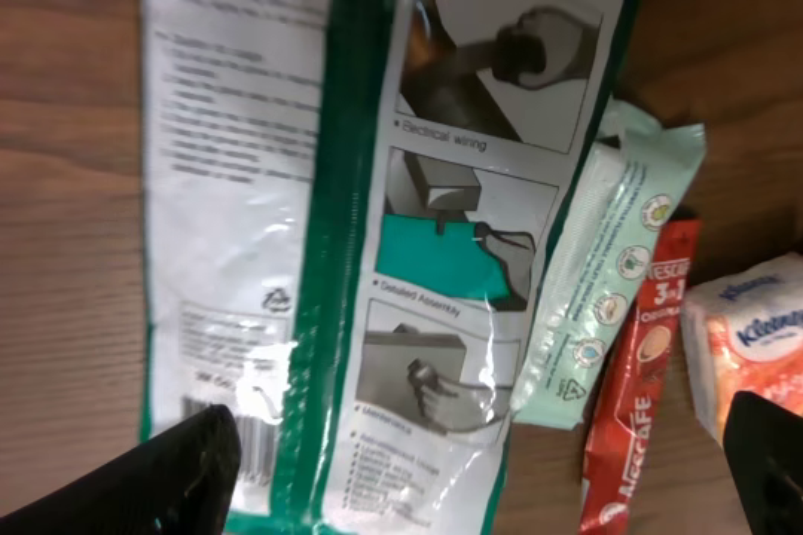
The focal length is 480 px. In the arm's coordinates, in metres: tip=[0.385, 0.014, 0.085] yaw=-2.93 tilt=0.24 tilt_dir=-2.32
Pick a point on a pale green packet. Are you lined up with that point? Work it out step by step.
Pale green packet: pixel (635, 179)
Spot straight below the gripper: (436, 331)
Error right in the picture ≈ 0.067 m
Error up in the picture ≈ 0.043 m
Picture right, in the arm's axes = (cos(yaw), sin(yaw)) = (cos(-2.93), sin(-2.93)) = (-0.978, -0.210)
Picture up, in the arm's axes = (-sin(yaw), cos(yaw)) = (0.210, -0.978)
Move = error right × picture right + error up × picture up = 0.067 × (-0.978, -0.210) + 0.043 × (0.210, -0.978) = (-0.056, -0.056) m
New position = tip + move = (0.385, 0.014) + (-0.056, -0.056) = (0.329, -0.042) m
Length of the move = √((-0.056)² + (-0.056)²) = 0.079 m
Lined up (within 0.02 m)? 0.079 ≥ 0.02, so no
